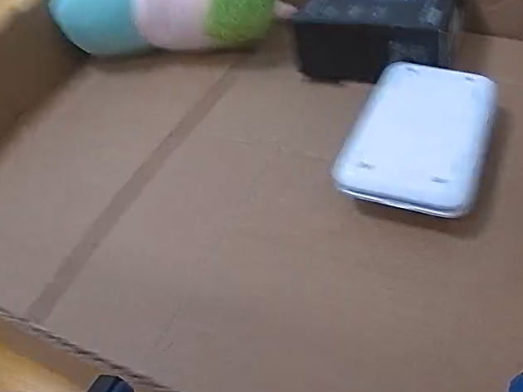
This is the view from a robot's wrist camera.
Confirm or deny: the white case is wider than 10 cm. (Y/N) Answer: N
How much distance lies between the white case seen at (417, 143) and the cardboard box seen at (150, 222), point to point in centimeters? Leave out the unit. Answer: 15.3
In this picture, how far from the camera is the white case in centimeters? Leave out the unit. Answer: 26.3
